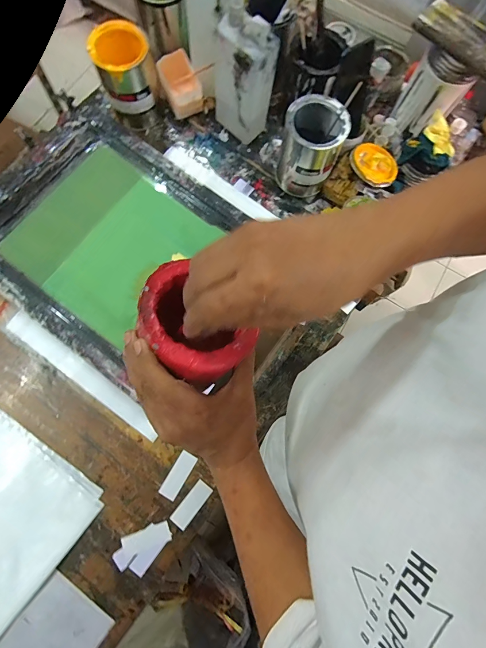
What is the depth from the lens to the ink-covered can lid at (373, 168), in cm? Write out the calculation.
Opposite edges: (350, 165), (397, 165)
True size across the view ~ 9.8 cm
Size in pixels = 397 - 350 = 47 px
Focal length ~ 330 px
Distance from the camera = focal length * true size / size in pixels = 330 * 9.8 / 47 = 68.8 cm
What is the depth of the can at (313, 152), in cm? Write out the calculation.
Opposite edges: (327, 96), (293, 196)
True size across the view ~ 20.3 cm
Size in pixels = sqrt((327 - 293)**2 + (196 - 96)**2) = 106 px
Distance from the camera = focal length * true size / size in pixels = 330 * 20.3 / 106 = 63.2 cm
